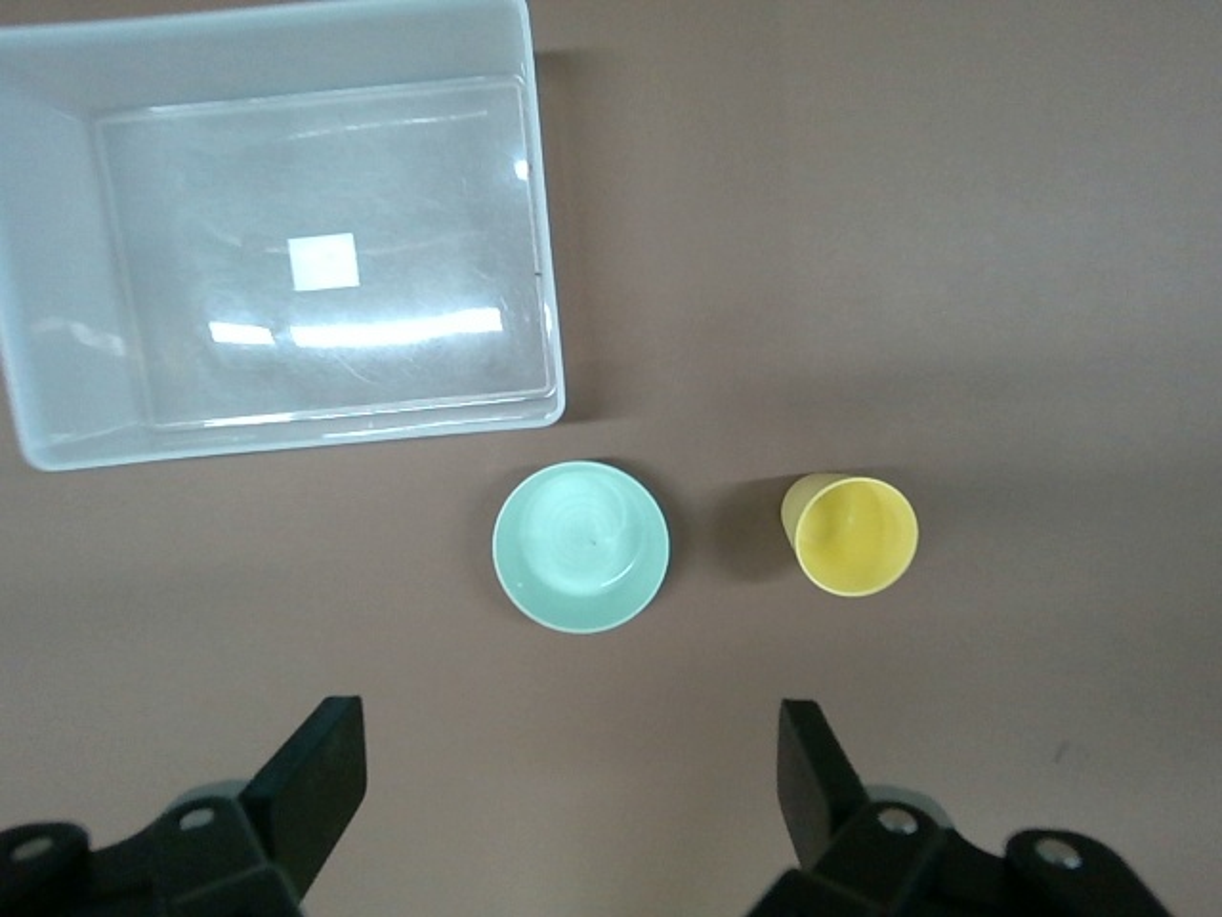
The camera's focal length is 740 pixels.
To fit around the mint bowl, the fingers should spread 4.9 in.
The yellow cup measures 3.2 in across.
